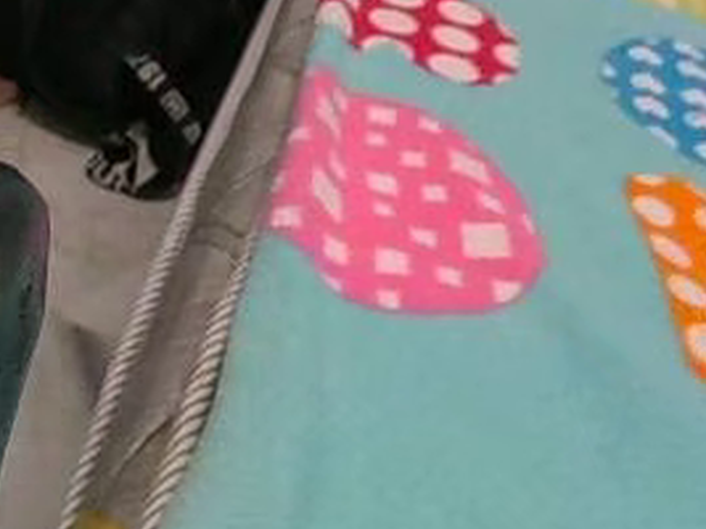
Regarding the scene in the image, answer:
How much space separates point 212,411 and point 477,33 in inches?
12.23

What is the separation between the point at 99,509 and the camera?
0.31 meters

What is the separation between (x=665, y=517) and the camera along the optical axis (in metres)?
0.32

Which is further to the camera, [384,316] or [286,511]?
[384,316]

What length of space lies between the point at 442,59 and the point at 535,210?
0.388 ft

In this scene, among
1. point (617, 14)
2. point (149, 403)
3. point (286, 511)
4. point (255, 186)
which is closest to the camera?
point (286, 511)

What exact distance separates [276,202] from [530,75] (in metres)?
0.20

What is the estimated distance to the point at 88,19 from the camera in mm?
1035

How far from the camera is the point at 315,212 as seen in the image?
1.240 ft

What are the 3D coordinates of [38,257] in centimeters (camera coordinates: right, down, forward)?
(-2.9, -0.1, 10.0)

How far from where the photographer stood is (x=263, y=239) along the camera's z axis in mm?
357

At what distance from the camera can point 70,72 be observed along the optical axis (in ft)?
3.44

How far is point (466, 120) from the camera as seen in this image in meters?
0.47

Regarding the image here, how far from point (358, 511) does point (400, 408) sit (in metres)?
0.04

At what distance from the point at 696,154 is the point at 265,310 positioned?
0.894 feet

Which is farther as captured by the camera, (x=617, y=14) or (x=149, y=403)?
(x=617, y=14)

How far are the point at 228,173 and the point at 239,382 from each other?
0.509 ft

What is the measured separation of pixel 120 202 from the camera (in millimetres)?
1010

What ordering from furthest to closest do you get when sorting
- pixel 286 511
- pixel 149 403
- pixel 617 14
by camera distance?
pixel 617 14 > pixel 149 403 > pixel 286 511

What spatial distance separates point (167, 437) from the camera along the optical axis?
30.1 cm

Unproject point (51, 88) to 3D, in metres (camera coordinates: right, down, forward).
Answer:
(-0.302, -0.177, 1.062)

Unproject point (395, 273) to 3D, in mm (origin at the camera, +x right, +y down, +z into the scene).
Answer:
(15, 2, 373)
